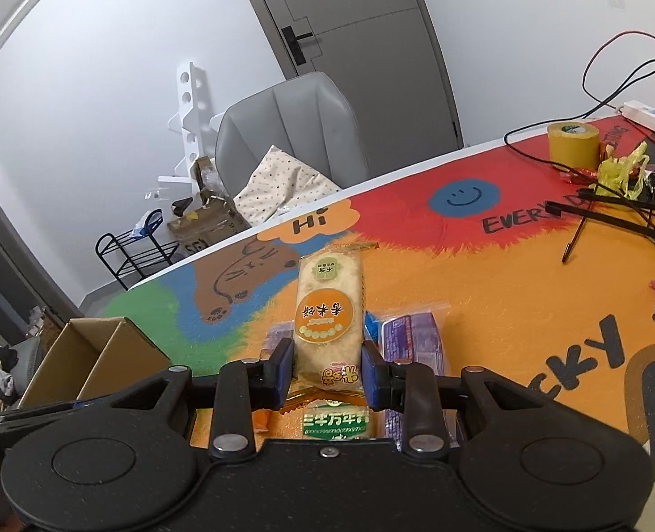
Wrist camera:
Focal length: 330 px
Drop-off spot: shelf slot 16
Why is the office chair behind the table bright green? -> The chair behind the table is grey, not bright green.
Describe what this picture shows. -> A black two-fingered gripper holds a long wrapped snack above a colourful table with other packets on it, with a chair, an open cardboard box and a closed door around the room.
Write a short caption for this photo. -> Gripper holding a wrapped snack
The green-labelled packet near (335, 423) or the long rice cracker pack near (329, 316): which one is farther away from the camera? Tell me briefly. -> The green-labelled packet is the more distant one.
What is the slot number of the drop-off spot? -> Slot 16
